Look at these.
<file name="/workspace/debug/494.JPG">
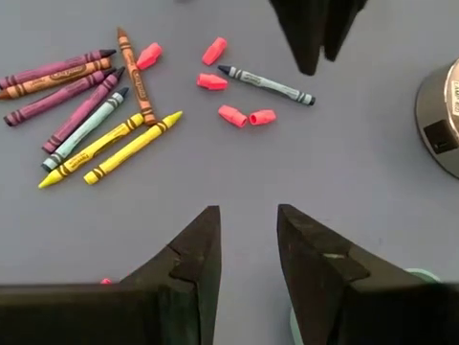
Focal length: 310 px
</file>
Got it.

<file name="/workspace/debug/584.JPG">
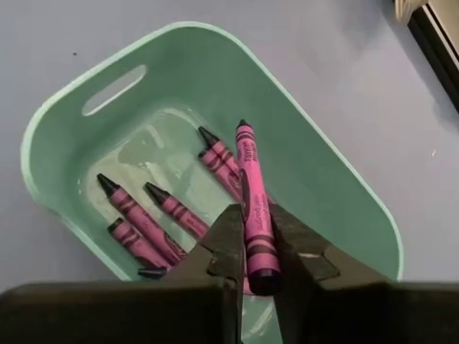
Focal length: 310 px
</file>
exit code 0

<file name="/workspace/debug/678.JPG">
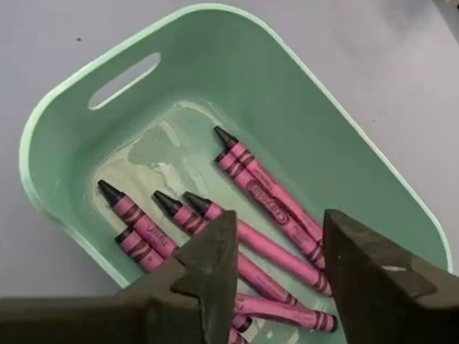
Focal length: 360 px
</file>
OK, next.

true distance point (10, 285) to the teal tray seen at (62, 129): 6.9 centimetres
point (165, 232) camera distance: 16.4 centimetres
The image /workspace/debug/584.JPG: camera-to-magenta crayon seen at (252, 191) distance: 10.0 centimetres
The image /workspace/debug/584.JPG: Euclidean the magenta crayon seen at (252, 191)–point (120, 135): 9.4 centimetres
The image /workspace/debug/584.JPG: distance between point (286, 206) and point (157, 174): 8.0 centimetres
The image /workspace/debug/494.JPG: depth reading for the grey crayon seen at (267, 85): 27.9 centimetres
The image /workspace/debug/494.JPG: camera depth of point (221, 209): 25.1 centimetres
